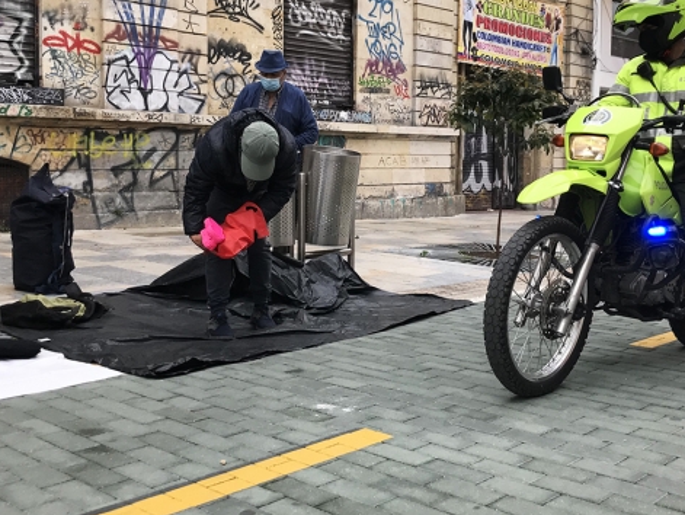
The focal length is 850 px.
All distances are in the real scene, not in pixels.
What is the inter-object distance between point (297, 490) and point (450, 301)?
4.04 metres

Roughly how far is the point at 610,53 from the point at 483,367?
19.0 meters

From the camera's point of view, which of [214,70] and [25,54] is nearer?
[25,54]

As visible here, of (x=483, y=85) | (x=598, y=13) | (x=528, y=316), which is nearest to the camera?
(x=528, y=316)

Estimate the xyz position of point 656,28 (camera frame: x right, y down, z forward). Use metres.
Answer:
(1.70, -1.24, 4.50)

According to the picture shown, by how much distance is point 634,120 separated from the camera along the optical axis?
4.21 m

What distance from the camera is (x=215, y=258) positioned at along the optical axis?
17.5 feet

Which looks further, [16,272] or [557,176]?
[16,272]

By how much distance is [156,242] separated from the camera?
10590 mm

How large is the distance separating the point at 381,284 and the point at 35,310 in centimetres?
332

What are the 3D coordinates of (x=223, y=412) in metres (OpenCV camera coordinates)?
(-0.55, 0.71, 4.00)

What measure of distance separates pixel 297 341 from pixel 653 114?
2.55 m

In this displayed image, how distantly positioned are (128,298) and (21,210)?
1.13 metres

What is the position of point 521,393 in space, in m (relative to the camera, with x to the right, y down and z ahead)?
(0.87, 0.66, 4.13)

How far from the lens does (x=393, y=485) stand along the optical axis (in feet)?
10.2

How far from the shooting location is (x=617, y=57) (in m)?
22.2

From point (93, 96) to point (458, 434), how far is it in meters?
9.46

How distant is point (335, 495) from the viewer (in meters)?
3.01

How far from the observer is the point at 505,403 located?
414 cm

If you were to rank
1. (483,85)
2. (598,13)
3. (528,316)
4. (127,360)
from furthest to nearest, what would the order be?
1. (598,13)
2. (483,85)
3. (127,360)
4. (528,316)

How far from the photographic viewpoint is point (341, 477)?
3.17 metres

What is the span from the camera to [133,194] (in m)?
12.1
